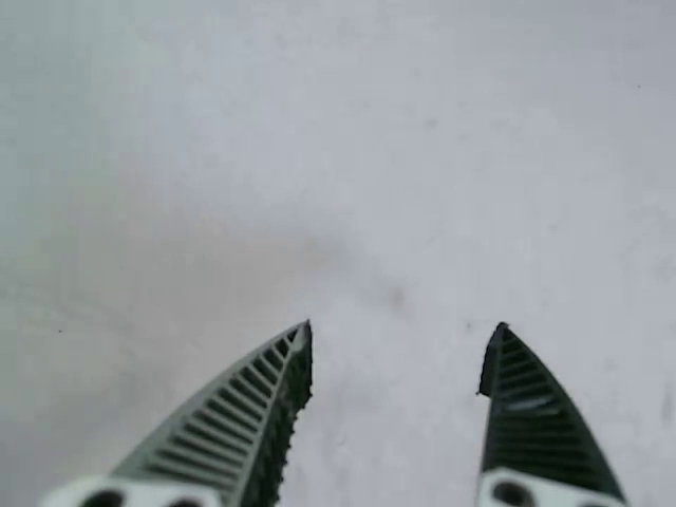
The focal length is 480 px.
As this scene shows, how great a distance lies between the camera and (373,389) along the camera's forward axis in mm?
177

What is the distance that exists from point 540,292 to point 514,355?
95mm

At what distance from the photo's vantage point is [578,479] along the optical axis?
7.8cm

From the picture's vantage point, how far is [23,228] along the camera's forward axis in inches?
7.06

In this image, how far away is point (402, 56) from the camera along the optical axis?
21.9 cm

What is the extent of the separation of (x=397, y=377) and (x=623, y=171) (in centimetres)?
13.9

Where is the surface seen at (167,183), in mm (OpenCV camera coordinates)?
(-68, -29, 190)

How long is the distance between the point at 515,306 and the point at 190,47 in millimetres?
176

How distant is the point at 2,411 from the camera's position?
0.530 ft

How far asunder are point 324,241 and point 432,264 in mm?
45

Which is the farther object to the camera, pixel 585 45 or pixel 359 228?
pixel 585 45

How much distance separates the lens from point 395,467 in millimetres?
170

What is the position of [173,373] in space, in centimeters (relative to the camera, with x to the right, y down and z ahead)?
(-5.8, 4.2, 17.1)

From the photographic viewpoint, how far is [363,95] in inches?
8.32

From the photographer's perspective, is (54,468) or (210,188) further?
(210,188)

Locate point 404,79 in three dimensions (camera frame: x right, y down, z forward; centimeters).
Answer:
(3.0, -8.0, 21.6)

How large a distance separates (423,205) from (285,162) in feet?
0.197

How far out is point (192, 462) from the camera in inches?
3.24

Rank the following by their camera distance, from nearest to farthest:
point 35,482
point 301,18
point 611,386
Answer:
point 35,482 → point 611,386 → point 301,18

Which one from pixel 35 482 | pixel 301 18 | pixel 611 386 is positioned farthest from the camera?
pixel 301 18

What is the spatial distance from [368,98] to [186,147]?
3.18 inches

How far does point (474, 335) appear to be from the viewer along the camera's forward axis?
0.186m
